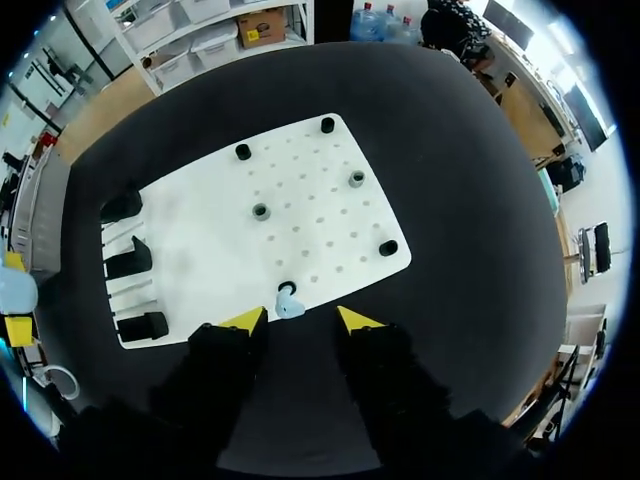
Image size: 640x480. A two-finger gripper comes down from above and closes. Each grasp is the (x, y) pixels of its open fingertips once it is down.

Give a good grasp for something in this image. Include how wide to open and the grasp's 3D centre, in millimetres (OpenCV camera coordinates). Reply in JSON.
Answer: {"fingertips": [[268, 274], [315, 318]], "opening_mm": 45, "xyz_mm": [-11, 44, 142]}

